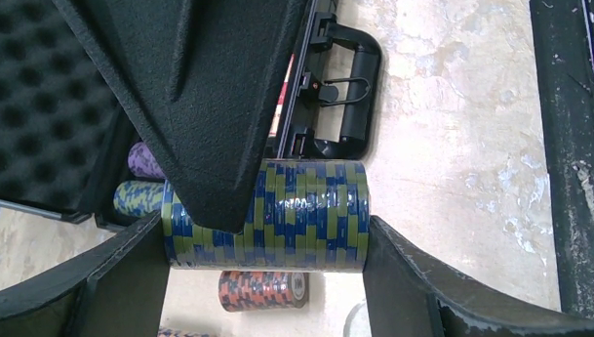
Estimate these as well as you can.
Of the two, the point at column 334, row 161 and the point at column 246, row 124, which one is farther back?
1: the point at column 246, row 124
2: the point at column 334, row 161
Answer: 2
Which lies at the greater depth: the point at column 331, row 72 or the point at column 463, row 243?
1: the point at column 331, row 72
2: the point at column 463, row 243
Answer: 1
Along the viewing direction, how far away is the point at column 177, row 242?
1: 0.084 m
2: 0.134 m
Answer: 2
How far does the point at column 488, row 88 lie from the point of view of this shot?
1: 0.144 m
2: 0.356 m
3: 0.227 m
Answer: 2
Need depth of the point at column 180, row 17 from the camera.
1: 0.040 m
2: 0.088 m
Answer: 2
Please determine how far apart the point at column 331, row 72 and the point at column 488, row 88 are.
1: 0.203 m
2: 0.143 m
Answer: 2
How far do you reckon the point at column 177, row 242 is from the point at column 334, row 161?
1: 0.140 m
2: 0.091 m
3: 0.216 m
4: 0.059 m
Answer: 4
